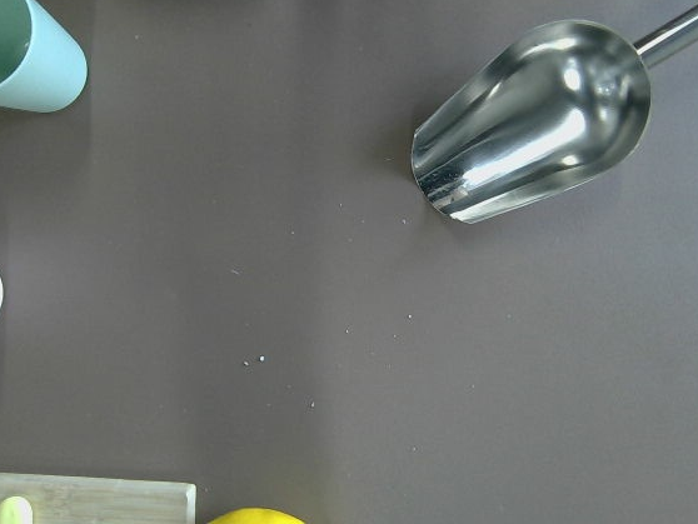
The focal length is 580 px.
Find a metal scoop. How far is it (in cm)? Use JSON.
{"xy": [536, 116], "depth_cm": 36.0}
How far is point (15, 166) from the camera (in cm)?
39.7
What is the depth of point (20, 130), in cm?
39.8
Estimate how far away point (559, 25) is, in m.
0.347
